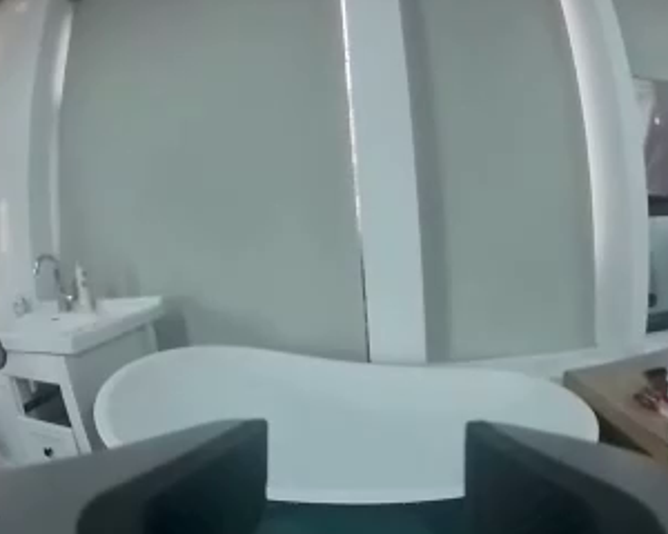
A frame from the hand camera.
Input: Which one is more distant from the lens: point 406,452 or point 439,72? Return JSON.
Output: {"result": "point 439,72"}
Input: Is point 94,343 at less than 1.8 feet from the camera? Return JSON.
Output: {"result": false}
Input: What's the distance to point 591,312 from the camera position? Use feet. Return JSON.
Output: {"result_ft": 4.1}
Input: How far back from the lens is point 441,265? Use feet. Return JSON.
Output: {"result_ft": 4.3}
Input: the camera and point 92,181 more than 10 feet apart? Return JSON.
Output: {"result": false}
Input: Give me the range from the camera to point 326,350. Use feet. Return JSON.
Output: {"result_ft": 4.5}
